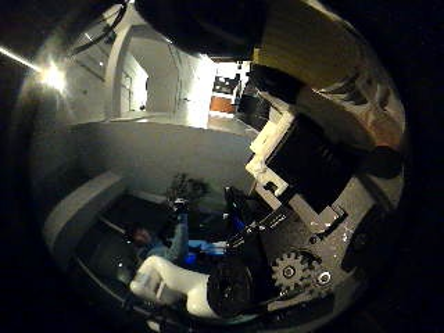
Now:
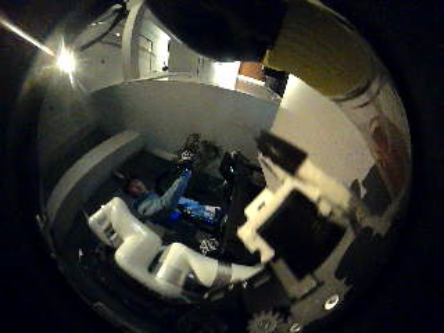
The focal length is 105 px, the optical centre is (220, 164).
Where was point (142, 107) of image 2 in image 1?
[124, 148]
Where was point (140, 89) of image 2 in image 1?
[121, 128]
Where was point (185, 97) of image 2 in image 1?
[169, 139]
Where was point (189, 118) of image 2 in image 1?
[174, 159]
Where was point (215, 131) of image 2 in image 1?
[201, 168]
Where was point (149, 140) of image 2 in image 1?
[132, 183]
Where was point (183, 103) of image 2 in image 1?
[168, 144]
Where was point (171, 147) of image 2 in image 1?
[156, 189]
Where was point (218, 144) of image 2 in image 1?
[205, 182]
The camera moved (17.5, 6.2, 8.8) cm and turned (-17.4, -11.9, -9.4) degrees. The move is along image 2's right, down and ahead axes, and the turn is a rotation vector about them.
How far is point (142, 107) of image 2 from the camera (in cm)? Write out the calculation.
Same point in image 1: (124, 148)
Lens distortion: too large to triangulate
Depth ≈ 184.1 cm
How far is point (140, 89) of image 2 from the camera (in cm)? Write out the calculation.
Same point in image 1: (121, 128)
Lens distortion: too large to triangulate
Depth ≈ 156.6 cm
